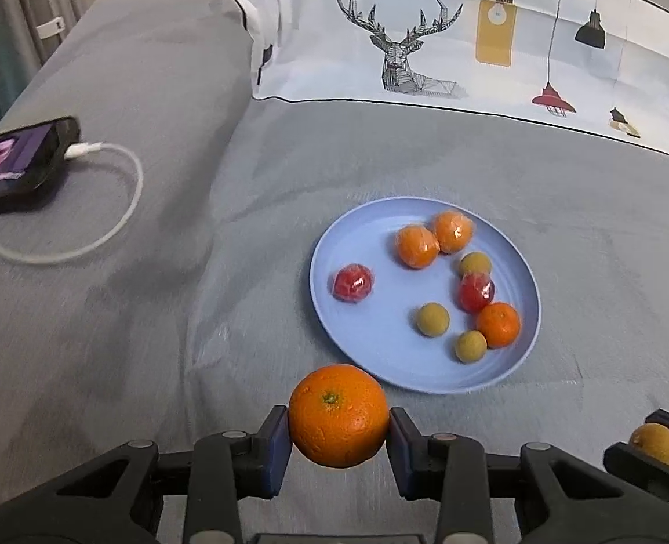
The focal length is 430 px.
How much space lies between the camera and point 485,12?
554 mm

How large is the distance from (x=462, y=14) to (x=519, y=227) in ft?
1.235

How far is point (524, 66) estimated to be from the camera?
59.3 cm

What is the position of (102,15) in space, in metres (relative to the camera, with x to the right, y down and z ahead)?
(-0.254, -0.289, 0.364)

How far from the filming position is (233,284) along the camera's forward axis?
36.0cm

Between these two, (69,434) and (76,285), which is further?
(76,285)

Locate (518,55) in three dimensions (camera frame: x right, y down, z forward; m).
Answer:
(0.291, -0.355, 0.587)

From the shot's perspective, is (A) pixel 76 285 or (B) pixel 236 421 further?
(B) pixel 236 421

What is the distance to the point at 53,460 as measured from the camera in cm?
15.9

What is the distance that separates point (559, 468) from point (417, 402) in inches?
9.21

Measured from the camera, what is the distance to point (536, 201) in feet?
1.491

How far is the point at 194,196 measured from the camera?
1.095 feet

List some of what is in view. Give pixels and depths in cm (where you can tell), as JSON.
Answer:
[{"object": "pale blue plate", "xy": [354, 332], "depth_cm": 33.8}, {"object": "looped white cable", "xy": [139, 184]}]

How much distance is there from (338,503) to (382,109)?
1.554 feet

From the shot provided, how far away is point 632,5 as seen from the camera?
0.487 metres

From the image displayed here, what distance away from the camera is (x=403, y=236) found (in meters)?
0.374

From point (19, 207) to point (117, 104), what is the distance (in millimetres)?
114

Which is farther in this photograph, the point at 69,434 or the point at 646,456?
the point at 69,434
